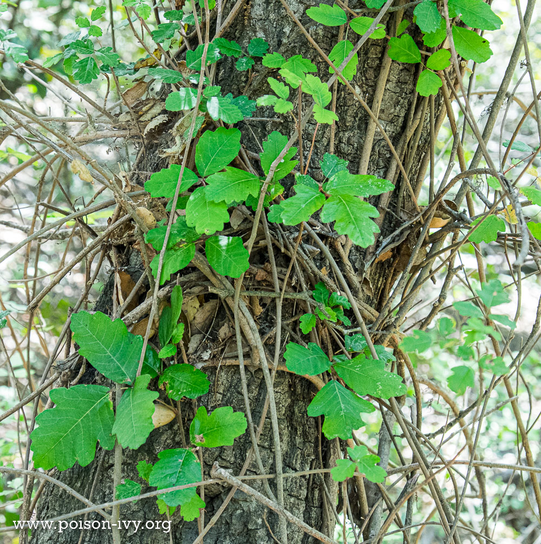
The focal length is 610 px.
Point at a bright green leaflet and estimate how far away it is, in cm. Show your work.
Position in the image: (73, 427)
Edge pixels: (37, 467), (106, 387)
Span in pixels = √((106 - 37)² + (467 - 387)²) = 106 px
Real span ≈ 8.0 cm
Depth = focal length · real span / span in pixels = 610 · 8.0 / 106 = 46.0 cm
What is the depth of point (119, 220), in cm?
54.6
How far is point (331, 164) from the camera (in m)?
0.492
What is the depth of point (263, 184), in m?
0.469
